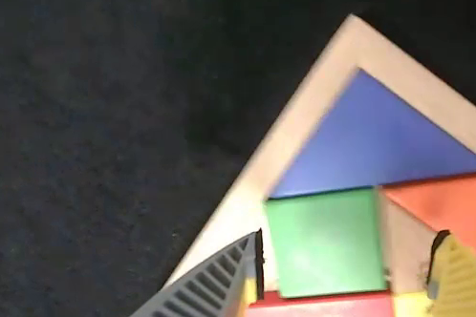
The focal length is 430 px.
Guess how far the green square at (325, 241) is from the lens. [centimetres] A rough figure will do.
14 cm
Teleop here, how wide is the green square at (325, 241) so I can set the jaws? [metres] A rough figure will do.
0.03 m
